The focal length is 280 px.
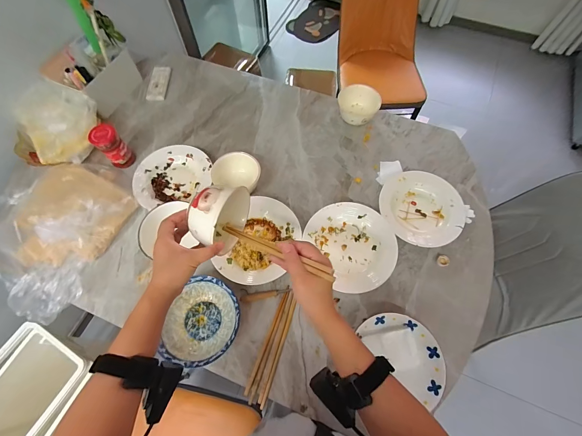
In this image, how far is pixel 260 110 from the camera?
2.905 ft

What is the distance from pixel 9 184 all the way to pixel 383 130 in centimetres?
106.4

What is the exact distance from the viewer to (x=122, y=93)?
889 millimetres

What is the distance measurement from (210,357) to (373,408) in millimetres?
352

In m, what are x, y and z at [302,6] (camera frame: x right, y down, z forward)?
(0.087, -1.668, 2.219)

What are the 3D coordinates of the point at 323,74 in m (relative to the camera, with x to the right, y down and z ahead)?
(0.157, -0.702, 1.380)

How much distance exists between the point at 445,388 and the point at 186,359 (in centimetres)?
52.5

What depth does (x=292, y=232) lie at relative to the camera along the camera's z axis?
695 mm

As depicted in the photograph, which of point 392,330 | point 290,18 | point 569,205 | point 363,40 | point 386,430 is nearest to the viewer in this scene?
point 386,430

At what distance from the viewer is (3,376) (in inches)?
33.58

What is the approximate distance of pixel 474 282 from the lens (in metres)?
0.67

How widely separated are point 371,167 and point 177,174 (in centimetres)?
54.8

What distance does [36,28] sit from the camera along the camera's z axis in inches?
33.65

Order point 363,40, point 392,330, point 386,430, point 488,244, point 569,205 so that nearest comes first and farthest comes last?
point 386,430, point 392,330, point 488,244, point 569,205, point 363,40

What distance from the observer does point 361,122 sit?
825 millimetres

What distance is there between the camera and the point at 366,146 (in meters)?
0.83

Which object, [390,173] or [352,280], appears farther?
[390,173]

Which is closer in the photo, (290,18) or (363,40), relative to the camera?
(363,40)

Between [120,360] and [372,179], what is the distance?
0.68m

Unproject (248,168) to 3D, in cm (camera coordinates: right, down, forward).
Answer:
(-11.1, -12.8, 72.9)

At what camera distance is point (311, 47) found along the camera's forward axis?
2.10 metres

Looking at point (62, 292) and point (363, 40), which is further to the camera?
point (363, 40)

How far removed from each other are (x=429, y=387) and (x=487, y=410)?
1464 mm
